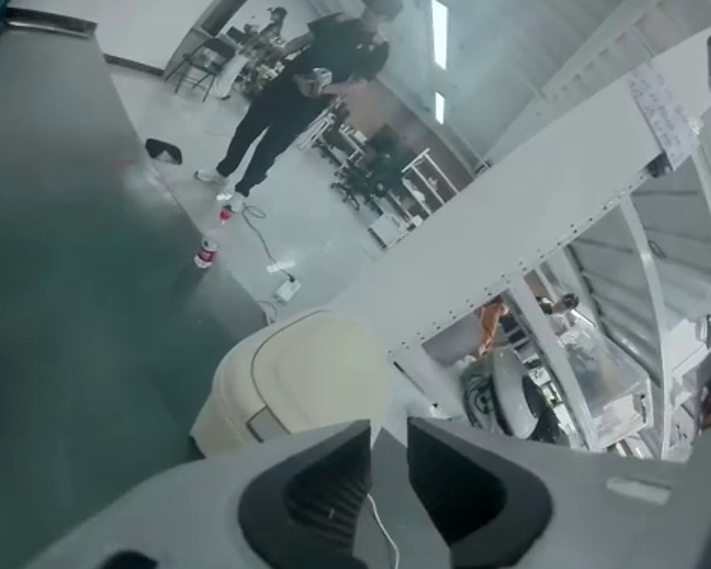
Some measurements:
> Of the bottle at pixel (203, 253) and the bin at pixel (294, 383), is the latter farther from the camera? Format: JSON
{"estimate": false}
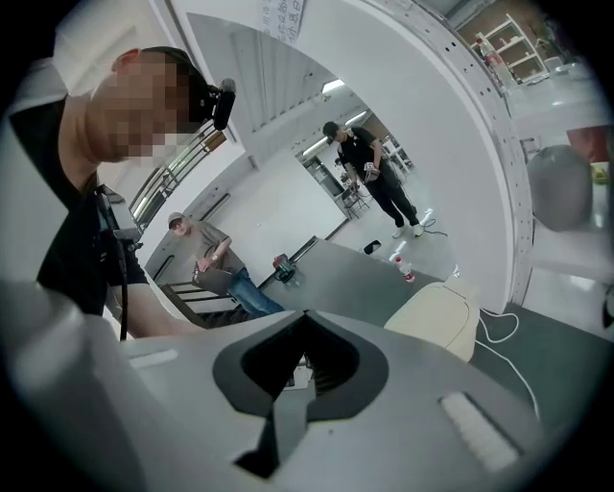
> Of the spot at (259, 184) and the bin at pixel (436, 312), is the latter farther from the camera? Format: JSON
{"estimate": false}
